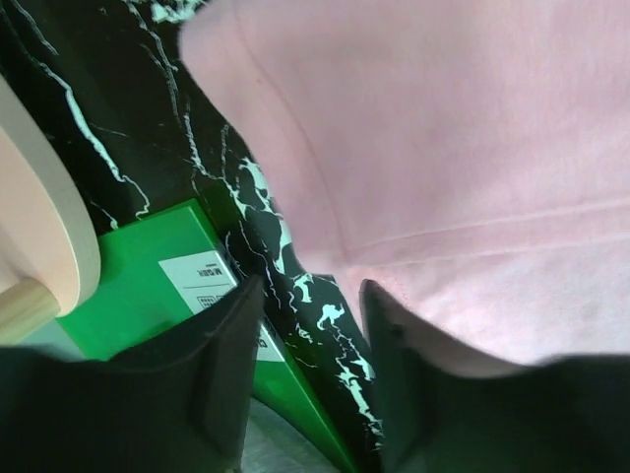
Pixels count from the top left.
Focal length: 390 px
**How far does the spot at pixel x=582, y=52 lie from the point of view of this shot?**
About 3.8 in.

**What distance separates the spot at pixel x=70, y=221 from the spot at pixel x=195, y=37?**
The distance is about 5.0 in.

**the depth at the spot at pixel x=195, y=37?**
Looks like 4.9 in.

